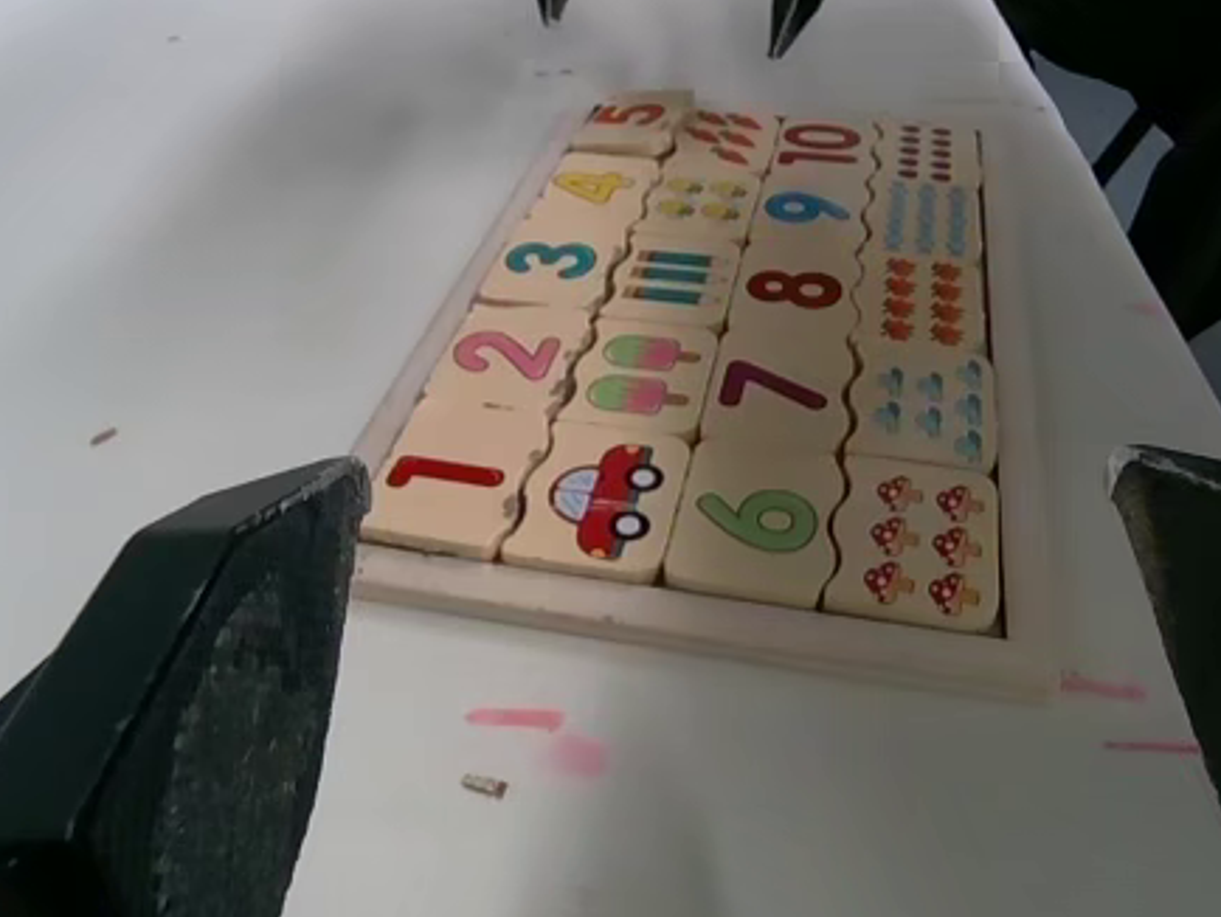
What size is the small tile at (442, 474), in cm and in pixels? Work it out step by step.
True size: about 2.6 cm
Endpoints: (385, 464), (518, 487)
Size in the image = sqrt((518 - 385)^2 + (487 - 464)^2) = 135 px
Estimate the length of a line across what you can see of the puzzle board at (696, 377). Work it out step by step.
True size: about 12.8 cm
Endpoints: (420, 346), (1030, 415)
Size in the image = sqrt((1030 - 420)^2 + (415 - 346)^2) = 614 px
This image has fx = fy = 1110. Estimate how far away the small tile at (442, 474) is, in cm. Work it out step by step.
Distance from the camera = focal length * true size / size in the image = 1110 * 2.6 / 135 = 21.4 cm
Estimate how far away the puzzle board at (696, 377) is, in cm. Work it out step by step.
Distance from the camera = focal length * true size / size in the image = 1110 * 12.8 / 614 = 23.1 cm
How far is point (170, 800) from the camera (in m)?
0.06
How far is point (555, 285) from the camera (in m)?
0.26
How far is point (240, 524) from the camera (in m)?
0.08
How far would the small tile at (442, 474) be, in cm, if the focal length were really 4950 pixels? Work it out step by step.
Distance from the camera = focal length * true size / size in the image = 4950 * 2.6 / 135 = 95.3 cm
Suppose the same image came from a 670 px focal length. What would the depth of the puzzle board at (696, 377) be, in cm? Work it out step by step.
Distance from the camera = focal length * true size / size in the image = 670 * 12.8 / 614 = 14.0 cm
